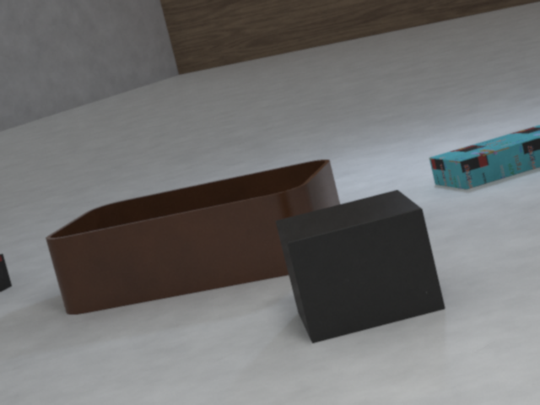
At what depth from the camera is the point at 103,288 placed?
60.94 inches

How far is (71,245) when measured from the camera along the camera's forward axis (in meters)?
1.55

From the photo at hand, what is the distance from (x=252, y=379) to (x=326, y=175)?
49.3cm

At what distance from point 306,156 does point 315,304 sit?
121.2 cm

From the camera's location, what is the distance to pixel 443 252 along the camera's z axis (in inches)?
56.03

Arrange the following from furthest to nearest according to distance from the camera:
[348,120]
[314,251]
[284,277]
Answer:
[348,120] → [284,277] → [314,251]

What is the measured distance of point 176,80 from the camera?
5568 millimetres

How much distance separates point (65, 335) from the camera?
58.02 inches

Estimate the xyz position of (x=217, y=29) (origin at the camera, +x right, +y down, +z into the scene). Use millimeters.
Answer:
(-216, -710, 5751)

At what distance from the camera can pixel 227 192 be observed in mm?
1693

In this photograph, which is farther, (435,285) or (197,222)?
(197,222)

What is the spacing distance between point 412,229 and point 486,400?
269 millimetres

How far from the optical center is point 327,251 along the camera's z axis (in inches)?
46.93

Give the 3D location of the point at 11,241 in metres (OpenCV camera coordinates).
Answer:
(-0.415, 0.063, 2.255)

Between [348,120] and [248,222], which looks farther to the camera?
[348,120]

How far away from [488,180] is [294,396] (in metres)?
0.74

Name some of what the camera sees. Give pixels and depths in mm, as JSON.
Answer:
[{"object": "bin", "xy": [185, 238], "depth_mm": 1514}]

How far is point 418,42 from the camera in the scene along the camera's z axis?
4396 mm
